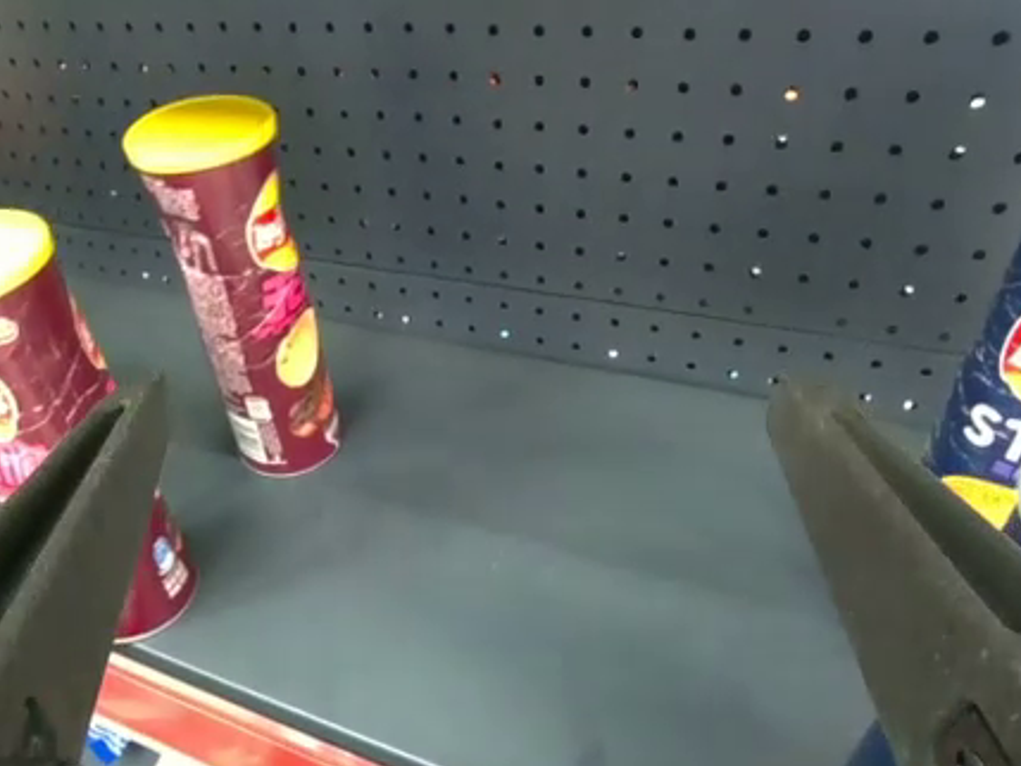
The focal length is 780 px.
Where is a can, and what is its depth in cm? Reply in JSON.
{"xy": [201, 146], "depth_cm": 33.5}
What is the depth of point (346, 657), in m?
0.37
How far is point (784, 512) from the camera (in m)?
0.41
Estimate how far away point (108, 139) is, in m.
0.58
